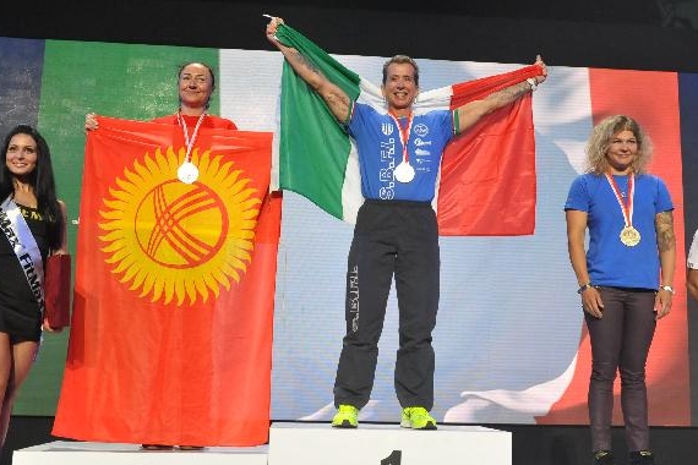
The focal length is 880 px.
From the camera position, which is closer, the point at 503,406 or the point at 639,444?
the point at 639,444

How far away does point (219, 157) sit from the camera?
10.7 ft

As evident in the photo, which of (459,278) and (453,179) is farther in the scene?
(459,278)

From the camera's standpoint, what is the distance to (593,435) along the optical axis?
3214 mm

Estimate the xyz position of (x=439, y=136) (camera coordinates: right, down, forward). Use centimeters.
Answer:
(35, -37, 337)

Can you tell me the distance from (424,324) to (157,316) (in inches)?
37.8

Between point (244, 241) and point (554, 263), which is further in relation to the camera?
point (554, 263)

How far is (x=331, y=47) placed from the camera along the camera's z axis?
5.54m

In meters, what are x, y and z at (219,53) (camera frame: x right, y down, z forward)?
(-0.79, -1.10, 5.41)

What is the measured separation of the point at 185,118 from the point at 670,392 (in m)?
3.48

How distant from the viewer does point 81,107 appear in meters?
5.35

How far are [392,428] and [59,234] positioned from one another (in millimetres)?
1340

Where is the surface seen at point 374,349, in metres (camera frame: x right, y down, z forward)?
(0.09, 0.42, 3.21)

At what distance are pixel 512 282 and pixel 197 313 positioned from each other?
8.50 feet

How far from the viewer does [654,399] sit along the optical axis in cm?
524

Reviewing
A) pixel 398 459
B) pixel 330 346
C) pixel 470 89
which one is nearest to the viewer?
pixel 398 459

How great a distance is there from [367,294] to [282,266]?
207cm

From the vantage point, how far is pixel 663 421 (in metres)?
5.23

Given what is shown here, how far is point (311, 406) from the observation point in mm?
5139

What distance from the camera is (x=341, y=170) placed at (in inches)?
137

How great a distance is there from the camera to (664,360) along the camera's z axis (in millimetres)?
5258

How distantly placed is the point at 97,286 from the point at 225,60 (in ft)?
8.29

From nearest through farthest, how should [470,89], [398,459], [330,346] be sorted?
[398,459], [470,89], [330,346]
